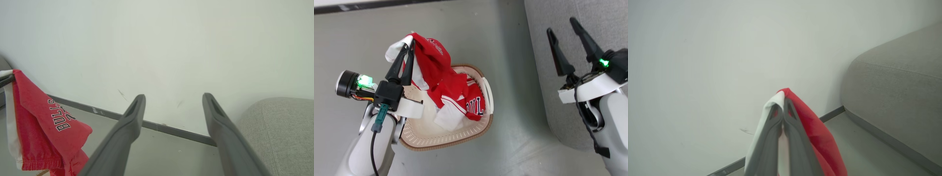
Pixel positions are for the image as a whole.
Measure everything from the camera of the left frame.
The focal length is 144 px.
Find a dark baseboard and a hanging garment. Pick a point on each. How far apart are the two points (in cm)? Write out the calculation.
Dark baseboard: at (169, 128), depth ≈ 61.4 cm
Hanging garment: at (44, 126), depth ≈ 22.2 cm
Gap in the image plane ≈ 23.1 cm
Depth gap = 61.4 − 22.2 = 39.2 cm
Straight-line distance = √(gap in the image plane² + depth gap²) = √(23.1² + 39.2²) = 45.5 cm
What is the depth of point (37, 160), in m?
0.23
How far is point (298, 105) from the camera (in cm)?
28.1
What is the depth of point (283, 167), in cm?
18.7
